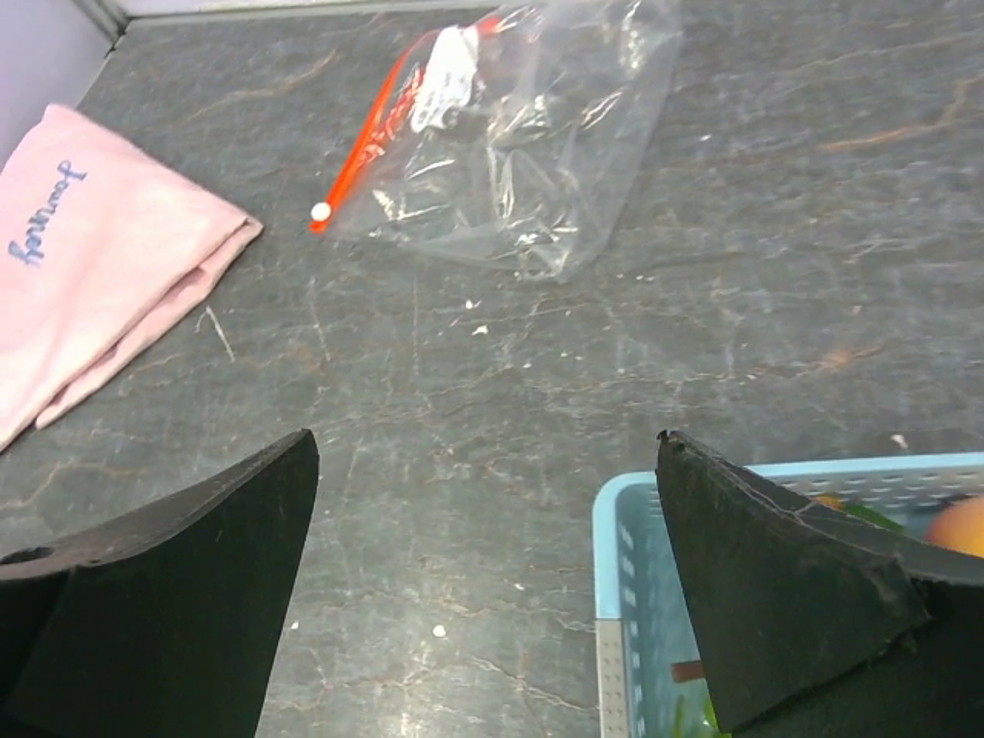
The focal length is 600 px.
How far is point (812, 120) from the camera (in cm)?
43.7
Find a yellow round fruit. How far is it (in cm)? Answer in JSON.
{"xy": [958, 526], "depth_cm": 26.5}
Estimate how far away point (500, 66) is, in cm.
48.7
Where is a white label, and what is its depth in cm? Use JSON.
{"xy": [452, 68], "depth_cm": 48.2}
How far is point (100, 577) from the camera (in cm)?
6.7
